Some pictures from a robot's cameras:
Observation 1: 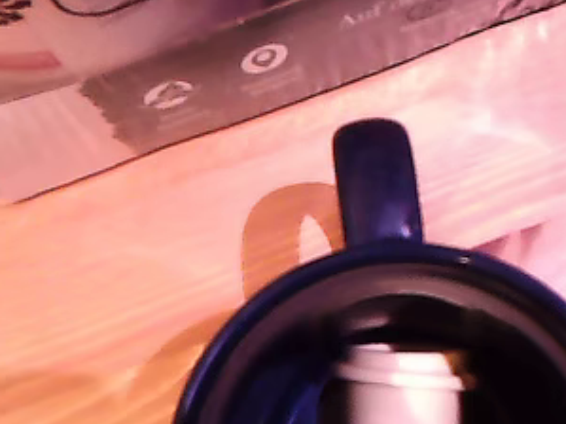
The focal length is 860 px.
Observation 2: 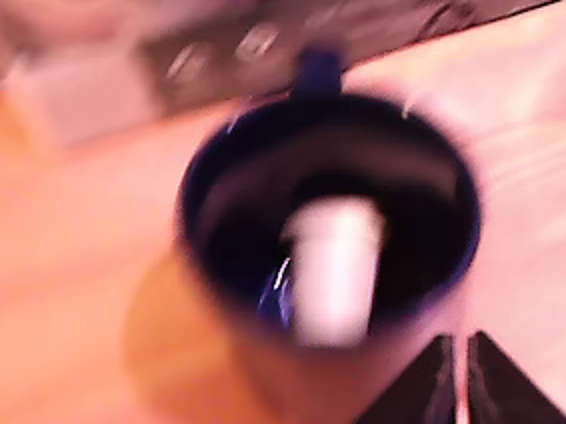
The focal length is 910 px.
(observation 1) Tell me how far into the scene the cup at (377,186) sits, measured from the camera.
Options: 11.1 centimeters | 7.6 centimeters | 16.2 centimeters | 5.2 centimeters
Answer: 16.2 centimeters
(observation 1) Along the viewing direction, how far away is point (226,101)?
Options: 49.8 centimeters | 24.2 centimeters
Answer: 24.2 centimeters
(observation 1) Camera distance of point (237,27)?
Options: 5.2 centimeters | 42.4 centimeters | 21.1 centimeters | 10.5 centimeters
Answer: 21.1 centimeters
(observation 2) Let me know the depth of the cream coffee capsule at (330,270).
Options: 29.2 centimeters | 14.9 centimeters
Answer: 29.2 centimeters
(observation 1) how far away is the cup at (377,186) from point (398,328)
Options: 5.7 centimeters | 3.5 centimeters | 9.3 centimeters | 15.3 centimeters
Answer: 3.5 centimeters
